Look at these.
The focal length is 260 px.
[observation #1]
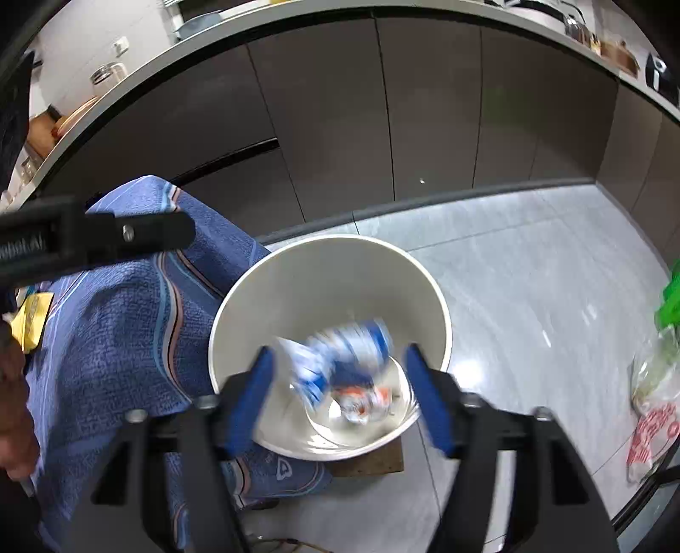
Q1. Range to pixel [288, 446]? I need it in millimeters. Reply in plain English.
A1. Roughly 163 millimeters from the viewpoint.

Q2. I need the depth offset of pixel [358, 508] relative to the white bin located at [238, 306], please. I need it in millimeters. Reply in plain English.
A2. 196 millimeters.

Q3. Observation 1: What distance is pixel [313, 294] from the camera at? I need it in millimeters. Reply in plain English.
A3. 301 millimeters, roughly.

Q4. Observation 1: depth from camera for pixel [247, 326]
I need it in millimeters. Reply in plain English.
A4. 249 millimeters from the camera.

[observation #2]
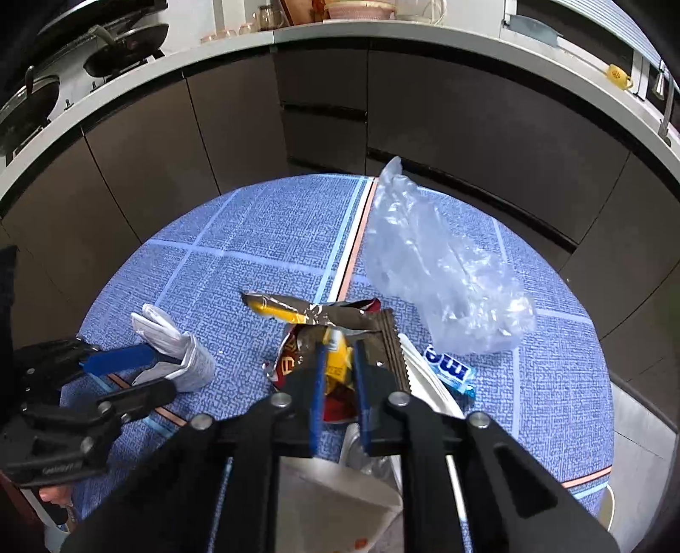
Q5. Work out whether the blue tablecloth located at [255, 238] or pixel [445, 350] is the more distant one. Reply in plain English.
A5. The blue tablecloth located at [255, 238] is further away.

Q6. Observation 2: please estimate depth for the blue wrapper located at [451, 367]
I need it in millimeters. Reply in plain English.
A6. Around 151 millimeters.

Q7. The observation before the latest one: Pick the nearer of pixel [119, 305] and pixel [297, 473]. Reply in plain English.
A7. That's pixel [119, 305].

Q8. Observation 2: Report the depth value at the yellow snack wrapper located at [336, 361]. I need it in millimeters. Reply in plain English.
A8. The depth is 112 millimeters.

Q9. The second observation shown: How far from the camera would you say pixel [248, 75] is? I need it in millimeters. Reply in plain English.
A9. The depth is 583 millimeters.

